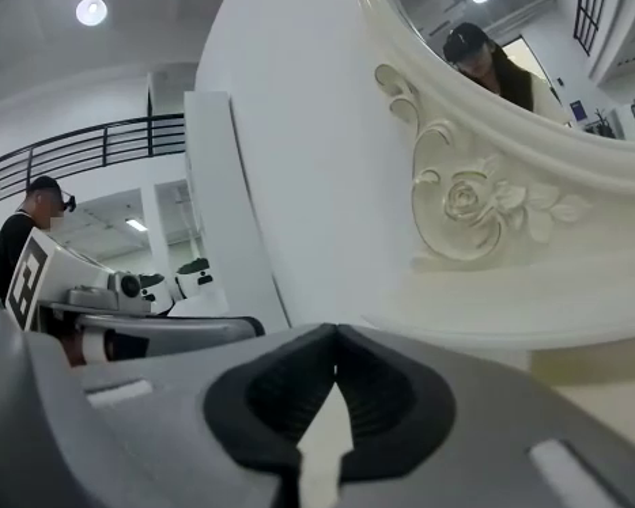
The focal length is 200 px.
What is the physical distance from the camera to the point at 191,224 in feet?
13.946

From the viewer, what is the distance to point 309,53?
37.1 cm

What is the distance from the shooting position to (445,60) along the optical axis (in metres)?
0.150

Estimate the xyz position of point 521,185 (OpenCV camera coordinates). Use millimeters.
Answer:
(218, -66, 149)

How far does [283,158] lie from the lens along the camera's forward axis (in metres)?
0.620

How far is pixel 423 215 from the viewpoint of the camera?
26.1 centimetres

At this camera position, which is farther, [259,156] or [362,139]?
[259,156]

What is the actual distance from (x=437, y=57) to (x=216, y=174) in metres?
1.000

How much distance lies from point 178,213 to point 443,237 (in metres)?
4.818

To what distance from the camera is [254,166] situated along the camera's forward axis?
0.844 m

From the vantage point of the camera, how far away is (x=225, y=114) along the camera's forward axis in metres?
0.920

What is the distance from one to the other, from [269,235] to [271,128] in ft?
1.490

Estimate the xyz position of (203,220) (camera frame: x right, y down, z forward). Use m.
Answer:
(-0.523, -0.139, 0.871)

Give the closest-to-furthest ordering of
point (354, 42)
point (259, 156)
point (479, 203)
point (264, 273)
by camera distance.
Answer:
point (479, 203)
point (354, 42)
point (259, 156)
point (264, 273)

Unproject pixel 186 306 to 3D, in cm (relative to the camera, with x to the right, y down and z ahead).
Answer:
(-93.3, 39.3, 136.2)

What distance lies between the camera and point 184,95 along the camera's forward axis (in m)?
0.804

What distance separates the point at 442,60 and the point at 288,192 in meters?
0.561

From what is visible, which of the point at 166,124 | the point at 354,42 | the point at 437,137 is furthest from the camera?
the point at 166,124

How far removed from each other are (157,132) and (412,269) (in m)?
4.050

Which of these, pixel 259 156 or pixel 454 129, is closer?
pixel 454 129

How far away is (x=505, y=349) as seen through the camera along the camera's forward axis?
0.395 feet

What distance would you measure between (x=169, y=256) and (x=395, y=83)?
3.152m

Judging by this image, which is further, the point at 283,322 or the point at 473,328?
the point at 283,322
